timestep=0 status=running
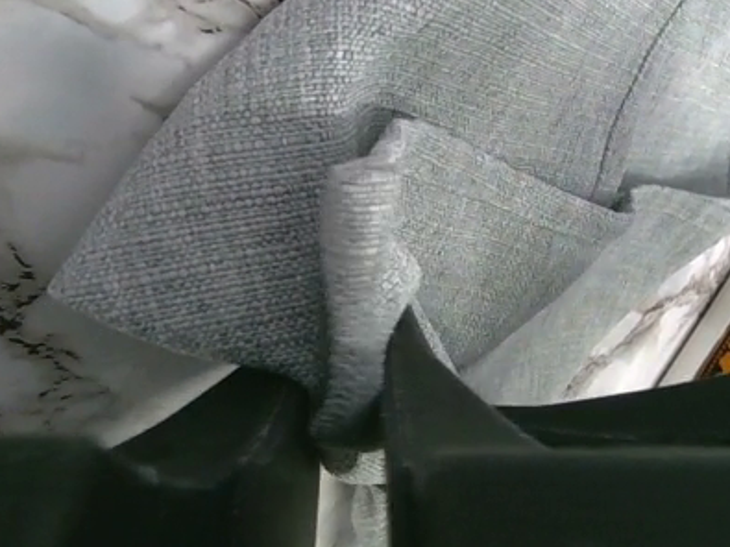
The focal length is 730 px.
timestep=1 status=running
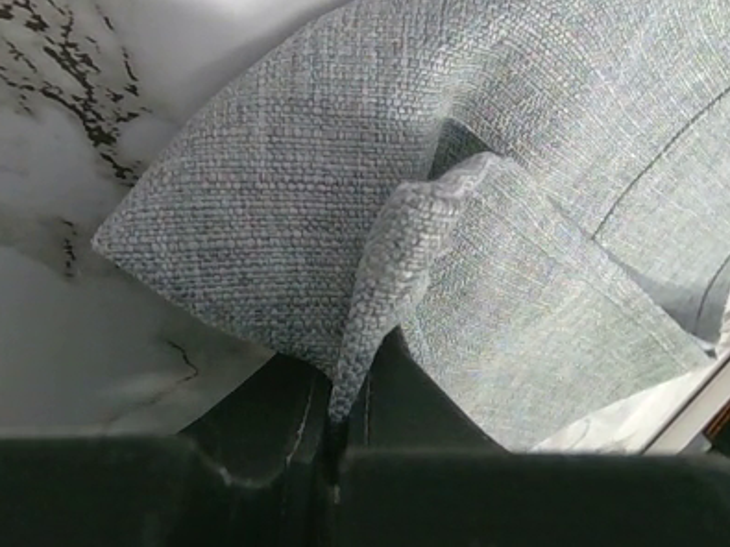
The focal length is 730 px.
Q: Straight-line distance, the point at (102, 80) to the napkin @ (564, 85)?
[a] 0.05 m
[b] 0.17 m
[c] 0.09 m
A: [c]
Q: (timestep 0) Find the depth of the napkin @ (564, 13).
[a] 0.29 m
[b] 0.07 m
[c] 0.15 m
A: [c]
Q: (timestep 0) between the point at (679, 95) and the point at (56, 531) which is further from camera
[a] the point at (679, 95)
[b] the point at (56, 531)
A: [a]
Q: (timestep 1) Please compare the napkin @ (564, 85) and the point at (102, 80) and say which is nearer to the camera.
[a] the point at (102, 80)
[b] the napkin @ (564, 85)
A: [a]
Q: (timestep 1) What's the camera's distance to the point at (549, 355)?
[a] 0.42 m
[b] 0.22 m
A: [b]
